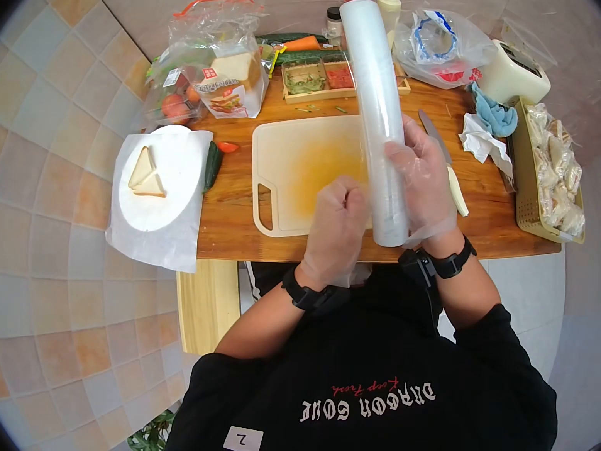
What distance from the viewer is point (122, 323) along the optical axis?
550mm

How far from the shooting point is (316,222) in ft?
0.99

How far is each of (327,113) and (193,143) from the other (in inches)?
11.67

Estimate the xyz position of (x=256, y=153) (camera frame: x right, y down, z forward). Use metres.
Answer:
(-0.090, -0.146, 0.461)

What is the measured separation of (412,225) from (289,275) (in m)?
0.18

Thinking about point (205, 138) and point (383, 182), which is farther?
point (205, 138)

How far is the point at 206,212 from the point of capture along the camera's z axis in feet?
1.50

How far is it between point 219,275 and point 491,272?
1.38 m

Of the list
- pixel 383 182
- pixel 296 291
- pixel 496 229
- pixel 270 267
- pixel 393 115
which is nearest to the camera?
pixel 393 115

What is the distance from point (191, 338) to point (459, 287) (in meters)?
0.80

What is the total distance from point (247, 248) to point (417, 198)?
0.31 metres

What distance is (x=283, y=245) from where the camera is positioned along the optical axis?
42.9 cm

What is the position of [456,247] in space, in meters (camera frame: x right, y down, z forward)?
(0.199, 0.027, 0.256)

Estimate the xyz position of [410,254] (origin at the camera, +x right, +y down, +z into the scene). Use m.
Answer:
(0.152, 0.040, 0.303)

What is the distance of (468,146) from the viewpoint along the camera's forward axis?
399 millimetres

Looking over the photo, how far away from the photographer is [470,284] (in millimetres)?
278

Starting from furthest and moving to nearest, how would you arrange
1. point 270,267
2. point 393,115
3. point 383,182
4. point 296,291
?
point 270,267 → point 296,291 → point 383,182 → point 393,115

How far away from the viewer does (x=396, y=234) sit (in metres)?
0.28

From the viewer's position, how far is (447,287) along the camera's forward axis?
30.0cm

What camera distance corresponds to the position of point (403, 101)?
1.529ft

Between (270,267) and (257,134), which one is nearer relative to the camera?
(257,134)

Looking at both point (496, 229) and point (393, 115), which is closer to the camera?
point (393, 115)

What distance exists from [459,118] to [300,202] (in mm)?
439
